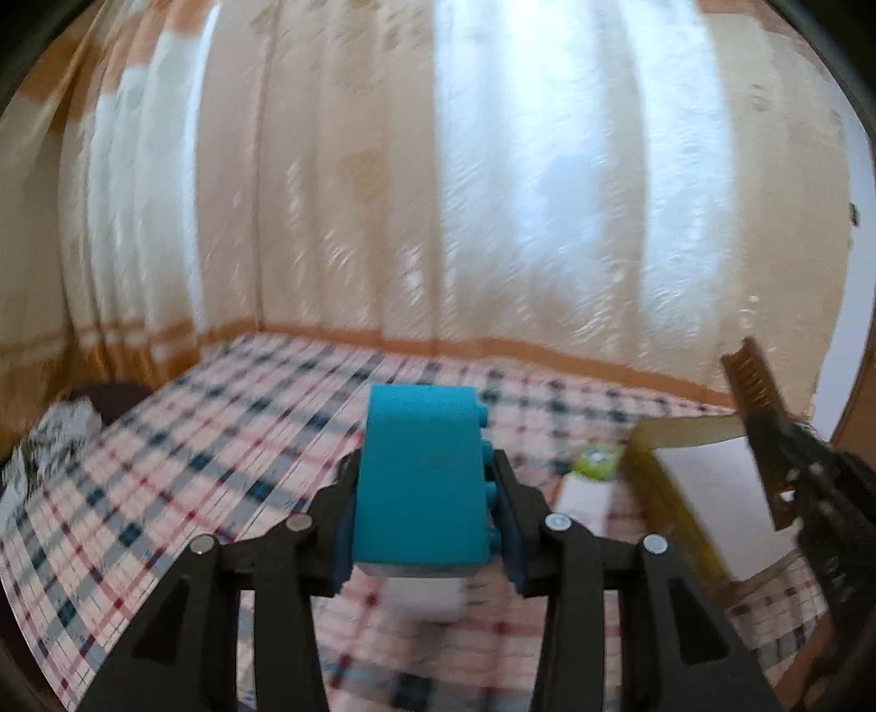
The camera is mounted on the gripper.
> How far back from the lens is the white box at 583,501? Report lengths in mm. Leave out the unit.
229
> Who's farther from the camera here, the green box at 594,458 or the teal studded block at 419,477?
green box
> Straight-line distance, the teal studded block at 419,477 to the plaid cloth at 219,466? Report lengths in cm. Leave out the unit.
26.7
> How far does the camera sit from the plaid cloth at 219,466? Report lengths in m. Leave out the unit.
0.267
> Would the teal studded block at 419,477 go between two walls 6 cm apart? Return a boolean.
true
